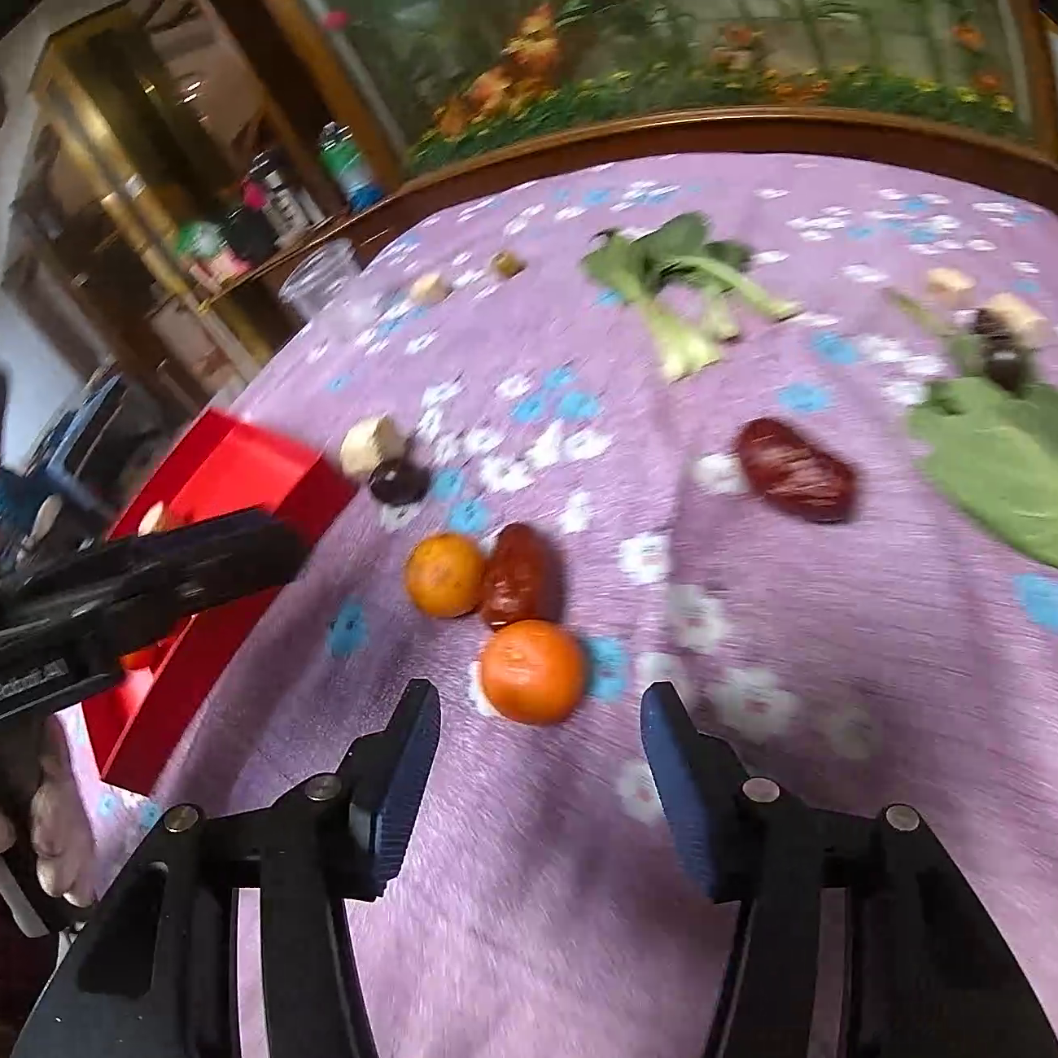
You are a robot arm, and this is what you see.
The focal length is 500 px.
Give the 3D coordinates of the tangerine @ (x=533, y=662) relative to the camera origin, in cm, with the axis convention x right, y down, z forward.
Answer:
(-0.1, 3.1, 15.0)
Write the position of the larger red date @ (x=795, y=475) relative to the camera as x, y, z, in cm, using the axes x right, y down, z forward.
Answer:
(8.9, -3.0, 15.4)
